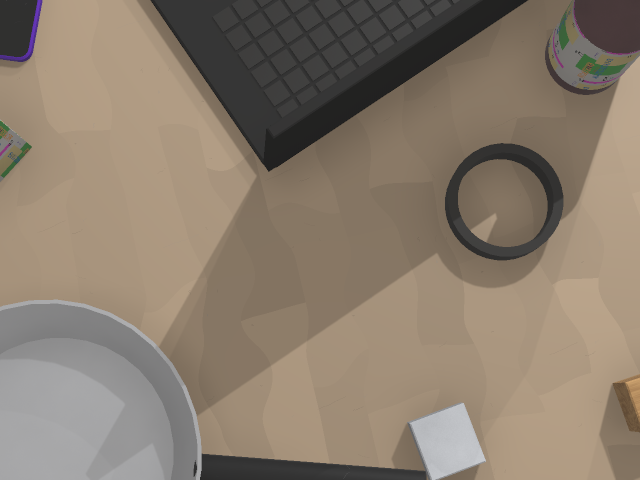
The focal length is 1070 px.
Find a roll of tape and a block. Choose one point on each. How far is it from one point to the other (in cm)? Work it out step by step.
Roll of tape: pixel (527, 161), depth ≈ 85.8 cm
Block: pixel (446, 442), depth ≈ 81.5 cm
Difference across the image ≈ 22.9 cm
Depth difference = 85.8 - 81.5 = 4.3 cm
Distance = √(difference across the image² + depth difference²) = √(22.9² + 4.3²) = 23.3 cm
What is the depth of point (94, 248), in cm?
86.7
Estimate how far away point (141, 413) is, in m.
0.844
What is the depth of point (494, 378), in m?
0.849
